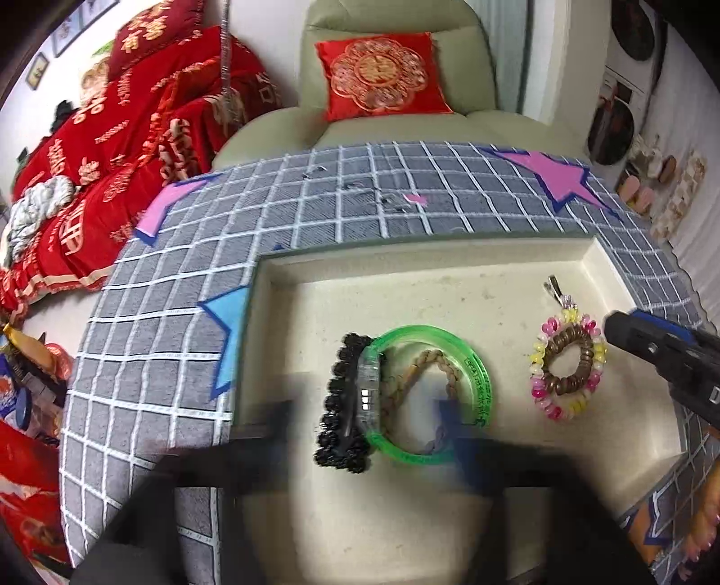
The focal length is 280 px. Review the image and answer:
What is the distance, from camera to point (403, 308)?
18.5cm

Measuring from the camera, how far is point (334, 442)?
13.3 centimetres

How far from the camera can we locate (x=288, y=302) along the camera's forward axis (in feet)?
0.63

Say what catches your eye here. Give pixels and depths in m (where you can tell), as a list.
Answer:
- cream tray (590, 256): 0.192 m
- pink-and-yellow coil bracelet (568, 367)
- green bangle (479, 383)
- braided brown band (431, 360)

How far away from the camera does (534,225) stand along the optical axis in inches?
9.29

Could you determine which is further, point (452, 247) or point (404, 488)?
point (452, 247)

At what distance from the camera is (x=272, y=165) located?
332mm

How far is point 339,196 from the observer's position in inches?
10.56

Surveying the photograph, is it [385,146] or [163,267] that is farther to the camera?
[385,146]

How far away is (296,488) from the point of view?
0.12 metres

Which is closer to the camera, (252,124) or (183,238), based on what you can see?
(183,238)

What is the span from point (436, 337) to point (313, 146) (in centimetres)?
62.4

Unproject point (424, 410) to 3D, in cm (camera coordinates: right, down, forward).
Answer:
(3.4, 5.7, 14.5)

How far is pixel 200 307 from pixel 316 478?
159 millimetres

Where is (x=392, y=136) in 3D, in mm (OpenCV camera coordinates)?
(75, -442, 614)

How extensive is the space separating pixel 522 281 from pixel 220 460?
0.731 ft

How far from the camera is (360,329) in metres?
0.18

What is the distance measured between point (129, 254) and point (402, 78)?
0.87 meters
